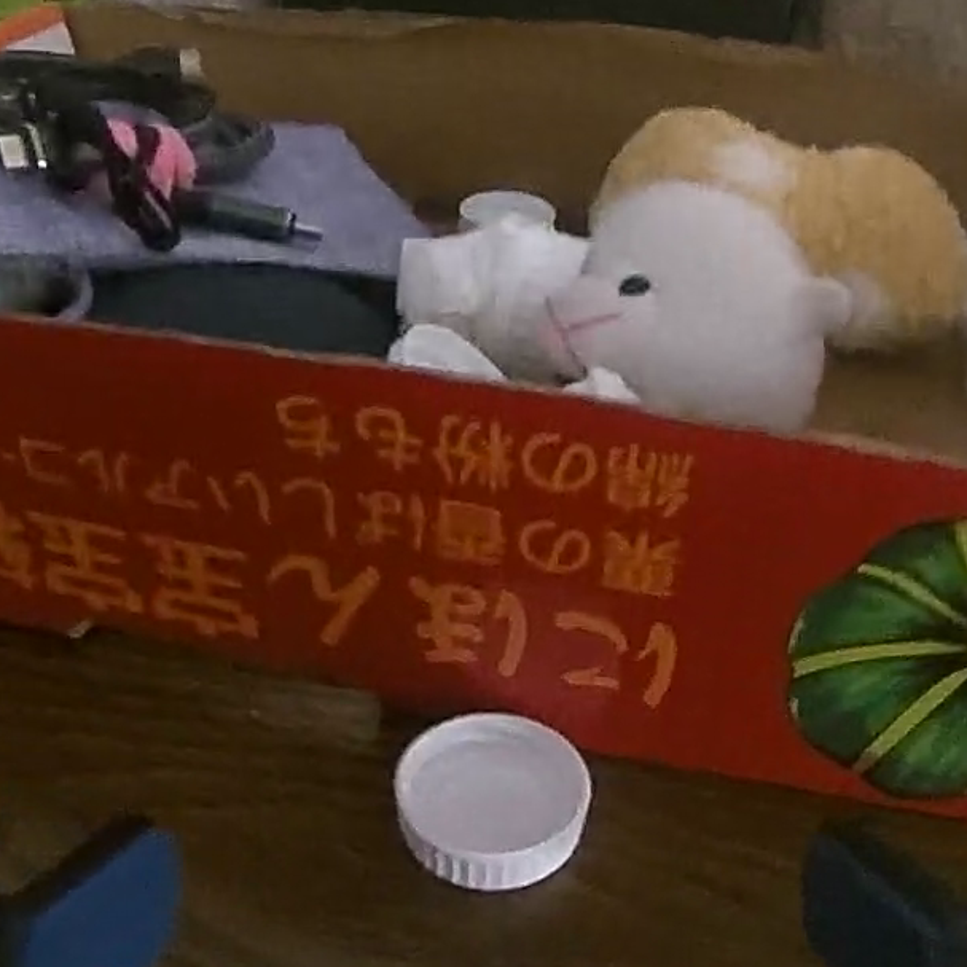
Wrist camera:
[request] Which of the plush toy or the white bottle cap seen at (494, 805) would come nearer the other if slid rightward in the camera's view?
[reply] the white bottle cap
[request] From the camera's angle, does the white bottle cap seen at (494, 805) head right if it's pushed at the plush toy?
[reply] yes
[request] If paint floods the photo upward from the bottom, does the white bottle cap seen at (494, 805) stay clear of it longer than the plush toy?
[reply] no
